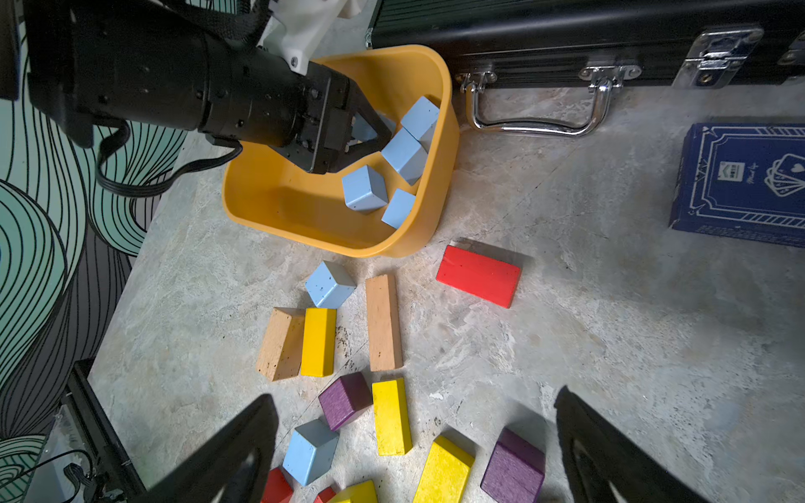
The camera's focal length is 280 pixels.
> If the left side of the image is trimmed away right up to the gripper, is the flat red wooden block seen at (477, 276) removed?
no
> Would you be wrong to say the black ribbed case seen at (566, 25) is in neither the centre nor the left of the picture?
no
